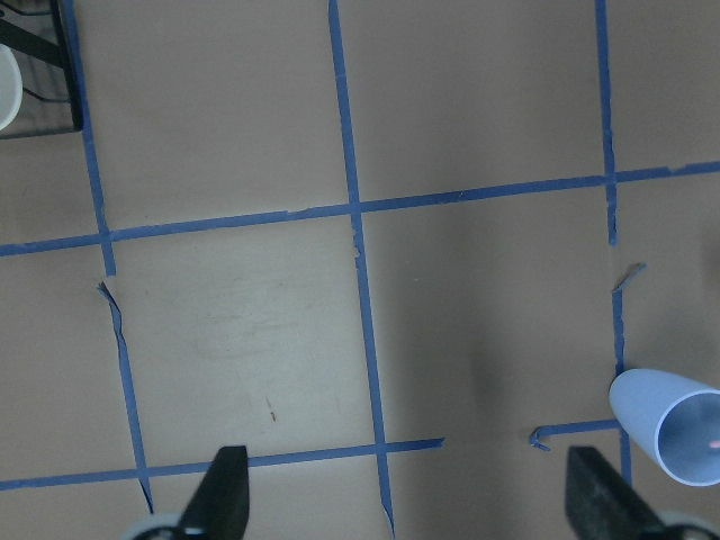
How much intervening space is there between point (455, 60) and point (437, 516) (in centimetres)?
44.1

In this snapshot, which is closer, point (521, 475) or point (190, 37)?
point (190, 37)

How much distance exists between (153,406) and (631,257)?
0.483m

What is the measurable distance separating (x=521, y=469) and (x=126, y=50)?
1.797 feet

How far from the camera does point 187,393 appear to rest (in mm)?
511

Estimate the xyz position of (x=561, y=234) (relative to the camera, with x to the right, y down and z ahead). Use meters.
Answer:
(0.187, -0.036, 0.492)

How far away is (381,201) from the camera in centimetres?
49.0

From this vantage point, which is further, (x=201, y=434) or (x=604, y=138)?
(x=201, y=434)

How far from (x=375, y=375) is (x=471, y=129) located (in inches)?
9.82

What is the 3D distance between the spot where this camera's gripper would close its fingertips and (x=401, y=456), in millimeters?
378

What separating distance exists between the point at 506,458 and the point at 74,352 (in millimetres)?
436

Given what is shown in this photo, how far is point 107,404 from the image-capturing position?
1.683 ft

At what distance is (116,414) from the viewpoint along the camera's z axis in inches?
20.24

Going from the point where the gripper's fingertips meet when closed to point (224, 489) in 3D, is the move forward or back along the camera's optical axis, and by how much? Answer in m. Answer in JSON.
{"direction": "back", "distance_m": 0.038}

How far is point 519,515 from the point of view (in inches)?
20.55

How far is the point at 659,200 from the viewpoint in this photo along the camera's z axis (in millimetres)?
487

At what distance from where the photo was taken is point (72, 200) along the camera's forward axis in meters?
0.492

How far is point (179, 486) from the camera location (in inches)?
20.55

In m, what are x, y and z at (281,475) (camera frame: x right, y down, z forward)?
(-0.081, 0.202, 0.520)

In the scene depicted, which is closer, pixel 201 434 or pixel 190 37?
pixel 190 37

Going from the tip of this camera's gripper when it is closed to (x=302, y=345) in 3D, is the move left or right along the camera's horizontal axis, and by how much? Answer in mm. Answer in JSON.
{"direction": "left", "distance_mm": 71}

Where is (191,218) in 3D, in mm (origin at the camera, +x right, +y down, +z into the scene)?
(-162, -51, 493)

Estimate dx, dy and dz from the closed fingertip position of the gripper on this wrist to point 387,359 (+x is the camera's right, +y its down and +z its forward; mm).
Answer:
(11, 27, 346)

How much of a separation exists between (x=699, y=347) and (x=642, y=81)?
25.8cm

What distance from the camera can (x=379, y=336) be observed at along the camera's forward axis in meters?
0.504
